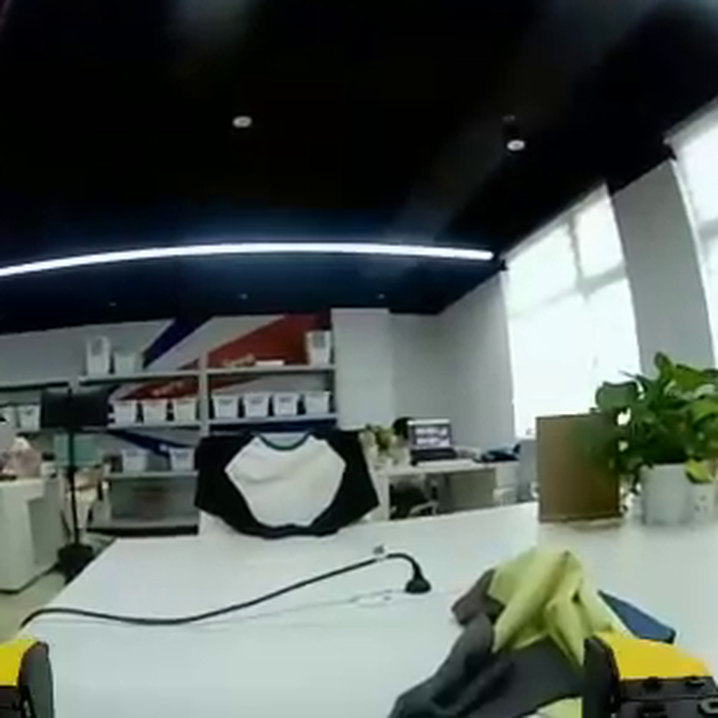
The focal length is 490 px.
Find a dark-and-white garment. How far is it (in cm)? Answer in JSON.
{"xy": [309, 482], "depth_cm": 129.2}
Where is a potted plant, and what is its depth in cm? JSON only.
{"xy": [672, 425], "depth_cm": 82.2}
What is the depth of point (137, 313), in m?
5.33
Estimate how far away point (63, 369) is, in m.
5.12
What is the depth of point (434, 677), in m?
0.34
